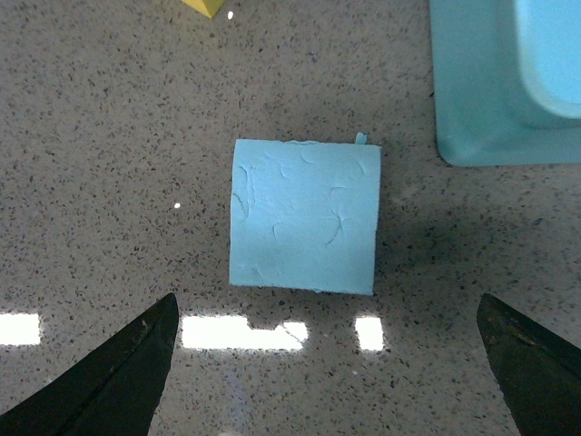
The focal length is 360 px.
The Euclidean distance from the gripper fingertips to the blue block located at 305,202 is 5.2 cm.
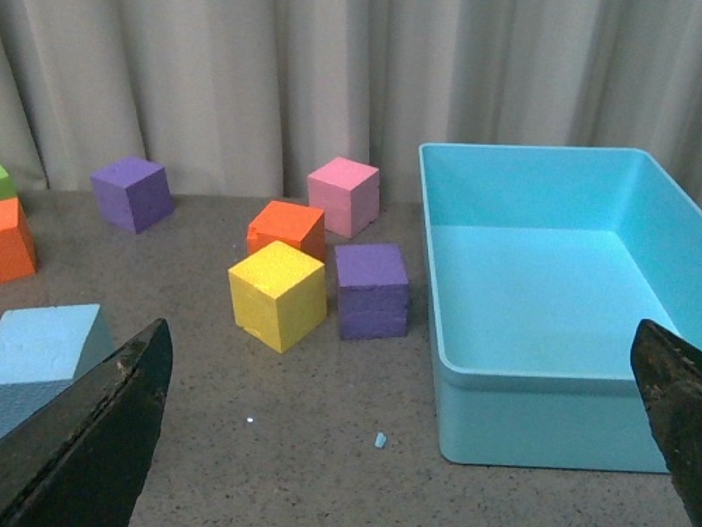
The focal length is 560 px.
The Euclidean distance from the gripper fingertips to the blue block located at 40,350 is 30.9 cm.
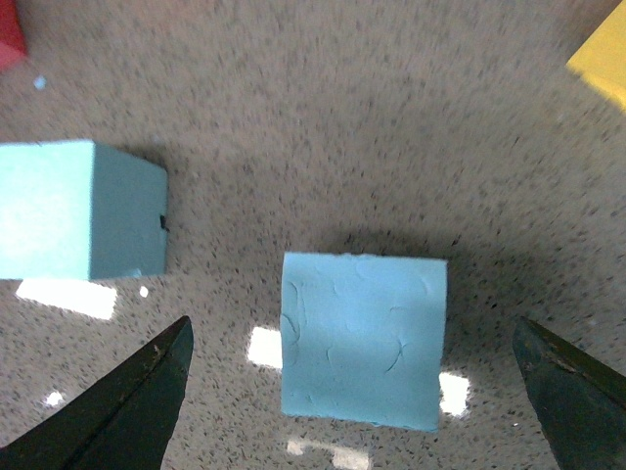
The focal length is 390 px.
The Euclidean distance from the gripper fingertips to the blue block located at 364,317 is 3.9 cm.
